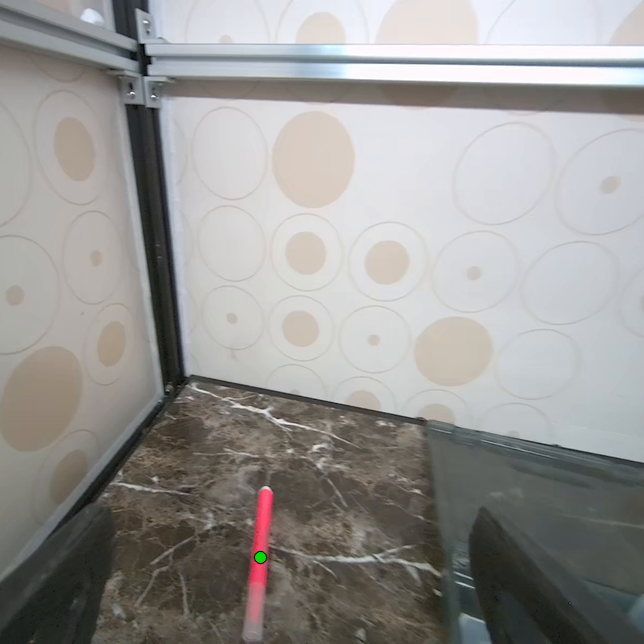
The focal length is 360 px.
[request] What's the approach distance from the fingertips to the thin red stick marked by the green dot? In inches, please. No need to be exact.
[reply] approximately 6 in
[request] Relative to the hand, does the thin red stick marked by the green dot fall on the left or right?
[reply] left
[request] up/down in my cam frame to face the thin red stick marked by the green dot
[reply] down
